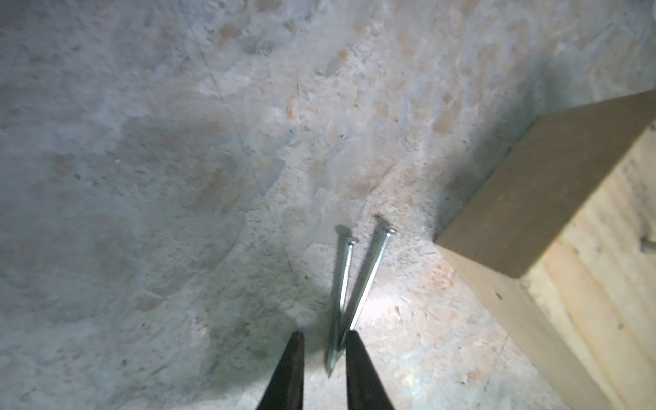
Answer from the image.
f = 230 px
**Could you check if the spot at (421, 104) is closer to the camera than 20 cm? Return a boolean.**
true

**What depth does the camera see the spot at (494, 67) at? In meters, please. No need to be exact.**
about 0.10 m

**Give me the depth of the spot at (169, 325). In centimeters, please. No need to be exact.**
about 9 cm

